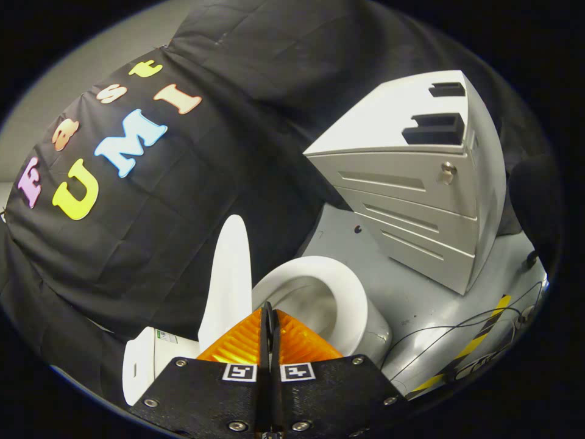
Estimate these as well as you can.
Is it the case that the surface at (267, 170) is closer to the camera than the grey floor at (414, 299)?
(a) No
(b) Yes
a

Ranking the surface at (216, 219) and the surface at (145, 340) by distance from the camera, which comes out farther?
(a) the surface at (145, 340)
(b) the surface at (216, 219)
b

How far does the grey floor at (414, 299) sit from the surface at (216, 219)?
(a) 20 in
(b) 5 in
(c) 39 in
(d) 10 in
c

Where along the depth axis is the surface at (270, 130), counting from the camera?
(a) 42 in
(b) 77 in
a

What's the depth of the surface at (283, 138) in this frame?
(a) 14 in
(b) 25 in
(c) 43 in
c

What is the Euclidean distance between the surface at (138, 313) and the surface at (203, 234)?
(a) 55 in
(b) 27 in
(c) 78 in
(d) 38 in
b

